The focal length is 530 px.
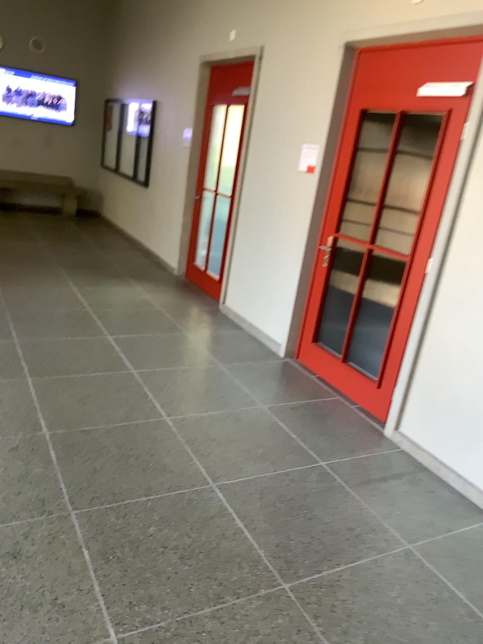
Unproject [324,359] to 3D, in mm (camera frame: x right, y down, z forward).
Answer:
(654, 349, 4164)

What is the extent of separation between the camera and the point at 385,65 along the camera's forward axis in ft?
11.7

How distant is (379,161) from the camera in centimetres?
380

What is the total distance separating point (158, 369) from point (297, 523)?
1.67 m

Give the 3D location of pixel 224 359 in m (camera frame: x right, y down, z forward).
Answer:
(-0.13, 0.35, 4.15)

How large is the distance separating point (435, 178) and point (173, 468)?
2227 millimetres

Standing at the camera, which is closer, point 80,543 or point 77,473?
point 80,543

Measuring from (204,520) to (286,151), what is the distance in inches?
125

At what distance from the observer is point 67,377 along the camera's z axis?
3457mm

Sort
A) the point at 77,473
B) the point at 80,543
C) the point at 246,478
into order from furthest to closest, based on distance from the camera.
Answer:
the point at 246,478
the point at 77,473
the point at 80,543

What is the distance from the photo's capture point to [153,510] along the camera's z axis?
7.82 feet

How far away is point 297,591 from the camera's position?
81.9 inches

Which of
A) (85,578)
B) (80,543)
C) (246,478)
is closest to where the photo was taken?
(85,578)

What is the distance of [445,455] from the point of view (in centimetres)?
307

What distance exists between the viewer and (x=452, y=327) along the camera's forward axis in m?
3.04

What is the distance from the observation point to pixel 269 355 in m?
4.43

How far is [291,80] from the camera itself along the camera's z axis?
4398mm

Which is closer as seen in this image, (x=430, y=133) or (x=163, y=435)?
(x=163, y=435)

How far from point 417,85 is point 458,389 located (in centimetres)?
187

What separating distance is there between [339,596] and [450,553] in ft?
2.13

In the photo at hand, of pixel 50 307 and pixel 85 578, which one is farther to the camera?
pixel 50 307

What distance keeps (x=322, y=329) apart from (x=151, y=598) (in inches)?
105

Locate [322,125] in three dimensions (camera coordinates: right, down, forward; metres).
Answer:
(0.61, -1.41, 4.00)
